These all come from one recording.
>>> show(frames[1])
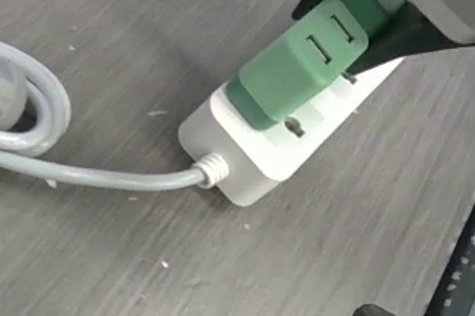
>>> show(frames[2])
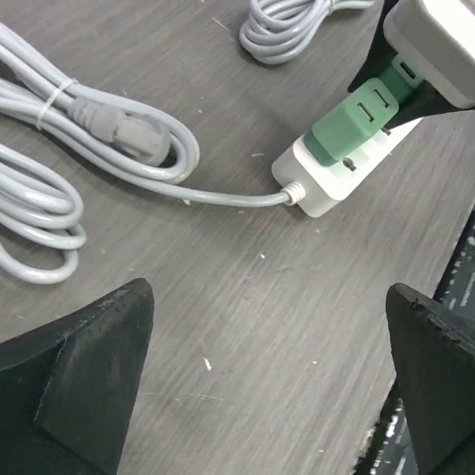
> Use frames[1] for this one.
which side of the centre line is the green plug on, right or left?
Right
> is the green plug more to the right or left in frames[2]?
Right
